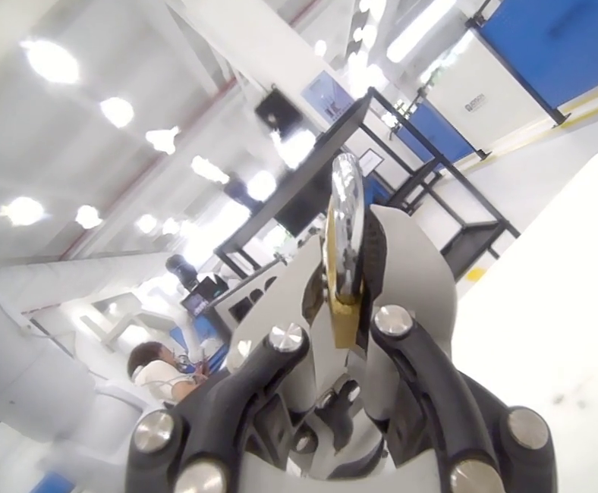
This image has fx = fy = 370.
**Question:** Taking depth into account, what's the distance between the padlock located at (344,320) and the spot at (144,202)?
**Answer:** around 5.15m

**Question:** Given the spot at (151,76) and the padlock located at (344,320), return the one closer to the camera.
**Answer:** the padlock located at (344,320)

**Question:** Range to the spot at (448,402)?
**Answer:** around 0.07m

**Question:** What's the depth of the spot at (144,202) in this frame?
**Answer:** around 4.85m

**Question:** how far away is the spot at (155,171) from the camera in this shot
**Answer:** around 4.54m

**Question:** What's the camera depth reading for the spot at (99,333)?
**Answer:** around 4.87m

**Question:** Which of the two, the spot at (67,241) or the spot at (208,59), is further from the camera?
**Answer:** the spot at (67,241)

